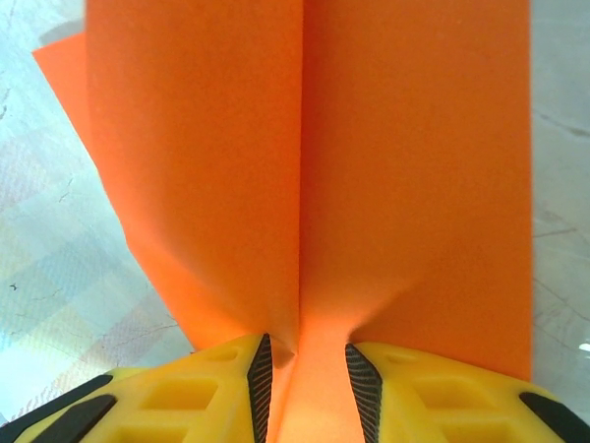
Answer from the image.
Report fingertip-to-orange paper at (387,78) range. I need it in centimeters. Leave out the unit.
6.6
